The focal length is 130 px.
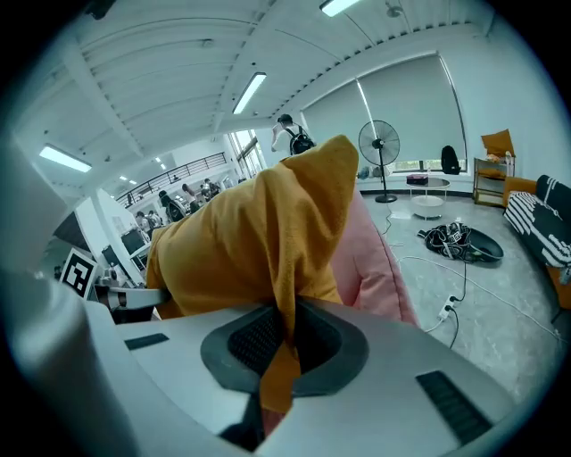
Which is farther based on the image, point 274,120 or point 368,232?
point 274,120

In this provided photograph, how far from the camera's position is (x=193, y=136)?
2522mm

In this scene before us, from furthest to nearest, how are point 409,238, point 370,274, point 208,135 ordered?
1. point 208,135
2. point 409,238
3. point 370,274

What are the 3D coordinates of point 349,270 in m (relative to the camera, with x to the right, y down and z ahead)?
(0.155, 0.102, 0.309)

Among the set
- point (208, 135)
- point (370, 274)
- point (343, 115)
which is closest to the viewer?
point (370, 274)

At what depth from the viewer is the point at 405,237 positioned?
1210 millimetres

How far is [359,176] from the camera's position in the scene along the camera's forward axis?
2780 millimetres

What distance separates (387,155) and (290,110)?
2986mm

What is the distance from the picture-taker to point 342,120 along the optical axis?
2.505 metres

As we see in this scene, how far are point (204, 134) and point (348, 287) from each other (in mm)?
4172

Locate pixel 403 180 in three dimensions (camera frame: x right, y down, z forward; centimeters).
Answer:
(231.7, -97.8, 208.9)

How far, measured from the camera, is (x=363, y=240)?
0.307 meters

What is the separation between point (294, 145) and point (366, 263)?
73.69 inches

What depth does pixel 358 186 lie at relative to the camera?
2970 mm

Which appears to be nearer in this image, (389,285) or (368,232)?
(389,285)

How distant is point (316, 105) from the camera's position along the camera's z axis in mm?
2694

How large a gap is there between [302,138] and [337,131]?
187.4cm

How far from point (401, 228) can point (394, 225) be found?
13.7cm

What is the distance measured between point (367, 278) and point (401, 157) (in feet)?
10.632

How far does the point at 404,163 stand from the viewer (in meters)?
2.081

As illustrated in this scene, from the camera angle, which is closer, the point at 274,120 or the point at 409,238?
the point at 409,238

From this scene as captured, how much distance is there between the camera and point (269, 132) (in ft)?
13.204

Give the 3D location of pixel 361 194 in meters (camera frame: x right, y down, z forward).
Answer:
(1.831, -0.878, 2.996)
